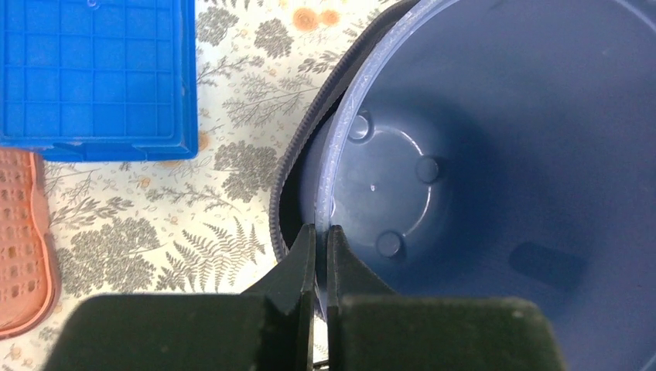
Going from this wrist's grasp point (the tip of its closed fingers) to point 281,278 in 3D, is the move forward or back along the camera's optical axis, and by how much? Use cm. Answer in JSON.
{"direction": "back", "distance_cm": 6.3}

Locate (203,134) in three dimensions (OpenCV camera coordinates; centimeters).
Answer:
(-18.1, -7.9, 47.4)

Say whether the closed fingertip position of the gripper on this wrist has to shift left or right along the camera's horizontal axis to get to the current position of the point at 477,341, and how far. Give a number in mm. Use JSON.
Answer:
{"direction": "right", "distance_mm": 16}

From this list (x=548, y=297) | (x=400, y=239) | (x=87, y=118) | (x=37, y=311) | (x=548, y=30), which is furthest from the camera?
(x=37, y=311)

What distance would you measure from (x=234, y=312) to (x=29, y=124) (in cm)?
46.4

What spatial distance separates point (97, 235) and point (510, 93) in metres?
0.507

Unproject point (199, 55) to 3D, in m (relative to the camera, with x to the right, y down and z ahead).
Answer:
(-0.189, -0.194, 0.479)

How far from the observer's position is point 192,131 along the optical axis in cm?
45.7

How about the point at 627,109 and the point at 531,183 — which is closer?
the point at 627,109

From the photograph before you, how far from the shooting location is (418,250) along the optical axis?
31.0 cm

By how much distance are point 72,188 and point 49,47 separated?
0.176 metres

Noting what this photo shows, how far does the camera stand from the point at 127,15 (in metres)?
0.386

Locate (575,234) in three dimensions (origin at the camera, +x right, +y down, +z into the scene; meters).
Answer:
(0.189, 0.035, 0.252)

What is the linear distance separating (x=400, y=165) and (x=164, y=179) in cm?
33.2

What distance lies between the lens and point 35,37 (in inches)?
14.38

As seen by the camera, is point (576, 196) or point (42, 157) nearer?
point (576, 196)

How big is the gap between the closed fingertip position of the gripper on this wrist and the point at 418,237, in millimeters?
189

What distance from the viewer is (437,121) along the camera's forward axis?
29.5 cm

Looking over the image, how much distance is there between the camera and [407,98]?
0.273m

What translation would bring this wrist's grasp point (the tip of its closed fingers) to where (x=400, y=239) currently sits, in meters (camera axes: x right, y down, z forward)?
(0.069, 0.029, 0.164)

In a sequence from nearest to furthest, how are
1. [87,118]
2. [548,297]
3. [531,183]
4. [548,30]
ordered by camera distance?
[548,30] → [548,297] → [531,183] → [87,118]

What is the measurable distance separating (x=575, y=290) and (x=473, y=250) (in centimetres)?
7.8

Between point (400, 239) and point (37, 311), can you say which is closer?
point (400, 239)

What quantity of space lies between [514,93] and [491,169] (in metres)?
0.073

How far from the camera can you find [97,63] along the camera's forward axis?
1.236 ft

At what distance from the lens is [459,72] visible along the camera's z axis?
239 millimetres

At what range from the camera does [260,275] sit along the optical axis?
48.3 cm
